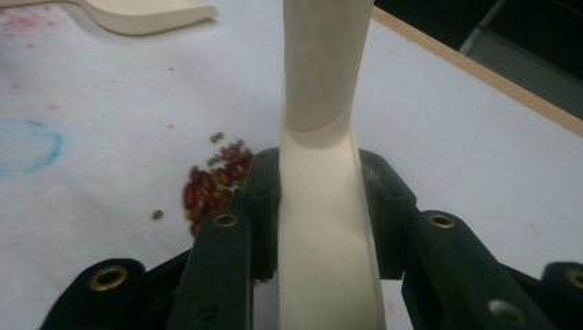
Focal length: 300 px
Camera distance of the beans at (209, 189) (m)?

Looks like 0.175 m.

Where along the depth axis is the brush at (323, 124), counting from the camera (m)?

About 0.101 m from the camera.

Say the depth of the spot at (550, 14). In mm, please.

Close to 1206 mm.

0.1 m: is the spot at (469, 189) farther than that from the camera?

Yes

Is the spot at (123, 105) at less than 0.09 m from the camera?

No

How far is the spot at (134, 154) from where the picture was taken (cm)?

18.1 cm from the camera.

